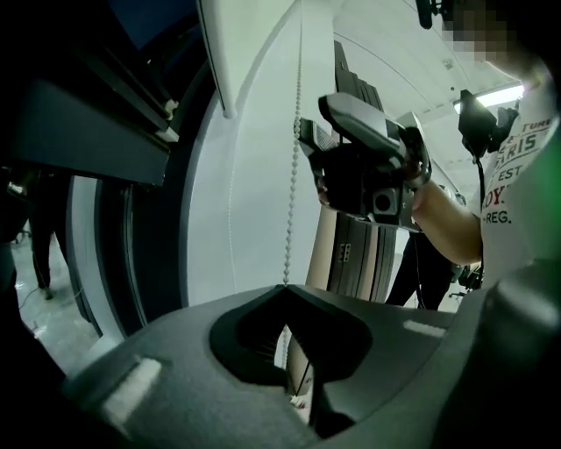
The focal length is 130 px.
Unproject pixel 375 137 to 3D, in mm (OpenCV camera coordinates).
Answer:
(80, -73, 86)

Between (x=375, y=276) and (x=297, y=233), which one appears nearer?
(x=297, y=233)

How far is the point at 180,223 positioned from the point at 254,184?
0.472 feet

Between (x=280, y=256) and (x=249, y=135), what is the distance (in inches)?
9.26

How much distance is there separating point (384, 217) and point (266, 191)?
18.5 cm

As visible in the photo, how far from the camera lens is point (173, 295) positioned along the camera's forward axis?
7.75 inches

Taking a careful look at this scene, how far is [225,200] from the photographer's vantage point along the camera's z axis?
21.8 centimetres

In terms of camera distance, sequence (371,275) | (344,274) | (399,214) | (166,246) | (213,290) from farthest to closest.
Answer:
(371,275) → (344,274) → (213,290) → (166,246) → (399,214)

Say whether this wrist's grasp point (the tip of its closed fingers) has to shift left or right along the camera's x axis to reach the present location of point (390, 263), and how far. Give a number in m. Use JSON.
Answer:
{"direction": "right", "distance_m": 0.508}

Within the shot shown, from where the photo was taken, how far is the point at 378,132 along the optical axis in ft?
0.273

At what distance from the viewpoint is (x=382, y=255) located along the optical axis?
0.495 m

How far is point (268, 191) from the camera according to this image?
23.3 centimetres

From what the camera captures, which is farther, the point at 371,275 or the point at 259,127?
the point at 371,275

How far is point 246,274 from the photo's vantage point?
23.5cm

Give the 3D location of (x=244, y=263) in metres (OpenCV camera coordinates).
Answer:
(-0.067, 0.073, 0.233)

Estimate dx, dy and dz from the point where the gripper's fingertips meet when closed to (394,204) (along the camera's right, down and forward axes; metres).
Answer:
(0.119, -0.075, 0.013)

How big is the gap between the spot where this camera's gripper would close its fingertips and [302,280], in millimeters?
161

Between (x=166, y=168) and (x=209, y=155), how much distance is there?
7.8 cm

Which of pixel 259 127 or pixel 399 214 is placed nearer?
pixel 399 214

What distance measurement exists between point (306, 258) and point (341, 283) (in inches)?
7.35

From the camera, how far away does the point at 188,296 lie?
0.217 m

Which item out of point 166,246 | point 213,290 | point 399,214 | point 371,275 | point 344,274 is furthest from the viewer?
point 371,275

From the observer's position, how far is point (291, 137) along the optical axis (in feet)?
0.765

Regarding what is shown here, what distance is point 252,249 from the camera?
23.4 cm

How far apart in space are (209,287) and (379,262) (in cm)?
63.0

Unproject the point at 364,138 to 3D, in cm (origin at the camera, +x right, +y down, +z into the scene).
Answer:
(7.0, -7.2, 9.0)

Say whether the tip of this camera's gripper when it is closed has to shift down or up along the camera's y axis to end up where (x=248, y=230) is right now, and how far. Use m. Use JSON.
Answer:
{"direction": "up", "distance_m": 0.042}
